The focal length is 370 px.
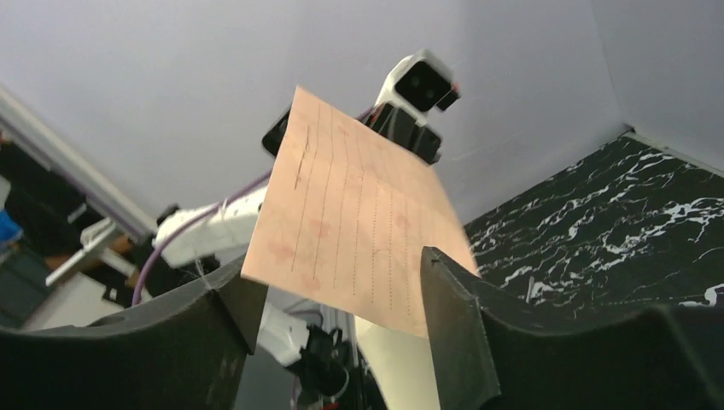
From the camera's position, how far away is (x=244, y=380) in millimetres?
878

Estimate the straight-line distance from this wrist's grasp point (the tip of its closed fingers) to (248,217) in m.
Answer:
0.32

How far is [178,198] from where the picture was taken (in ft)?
2.70

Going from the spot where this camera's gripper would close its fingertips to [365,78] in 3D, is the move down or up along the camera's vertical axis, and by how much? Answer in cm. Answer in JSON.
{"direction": "up", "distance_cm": 27.7}

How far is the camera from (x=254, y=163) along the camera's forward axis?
0.80 metres

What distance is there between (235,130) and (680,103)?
829mm

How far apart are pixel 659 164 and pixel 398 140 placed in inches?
25.75

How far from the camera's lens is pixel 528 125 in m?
0.82

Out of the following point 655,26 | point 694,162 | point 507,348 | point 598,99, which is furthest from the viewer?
point 598,99

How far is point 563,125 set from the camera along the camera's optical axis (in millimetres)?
823

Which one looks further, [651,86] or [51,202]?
[51,202]

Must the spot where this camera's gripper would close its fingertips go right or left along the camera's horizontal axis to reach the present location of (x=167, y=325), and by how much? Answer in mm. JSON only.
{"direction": "left", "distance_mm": 30}

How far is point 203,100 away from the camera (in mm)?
726

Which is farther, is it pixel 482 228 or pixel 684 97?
pixel 482 228

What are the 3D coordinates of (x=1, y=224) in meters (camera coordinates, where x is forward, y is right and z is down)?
(2.205, -2.174, 0.093)

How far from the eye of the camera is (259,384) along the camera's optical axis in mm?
840

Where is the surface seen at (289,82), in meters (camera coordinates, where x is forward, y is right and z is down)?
(0.725, -0.145, -0.248)

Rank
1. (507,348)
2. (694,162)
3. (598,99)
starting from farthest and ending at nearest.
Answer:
1. (598,99)
2. (694,162)
3. (507,348)

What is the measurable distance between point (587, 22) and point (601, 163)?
11.12 inches

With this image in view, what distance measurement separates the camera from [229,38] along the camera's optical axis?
26.76 inches

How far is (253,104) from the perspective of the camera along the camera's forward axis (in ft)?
2.43

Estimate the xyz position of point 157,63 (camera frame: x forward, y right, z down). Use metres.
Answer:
(0.687, -0.384, -0.272)

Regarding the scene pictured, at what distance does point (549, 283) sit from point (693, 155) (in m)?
0.36

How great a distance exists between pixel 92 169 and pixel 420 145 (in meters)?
0.76

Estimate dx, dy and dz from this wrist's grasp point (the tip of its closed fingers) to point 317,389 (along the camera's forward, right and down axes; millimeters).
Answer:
(502, -73, 303)

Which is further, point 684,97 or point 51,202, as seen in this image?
point 51,202

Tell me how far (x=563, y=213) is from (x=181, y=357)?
78.3 centimetres
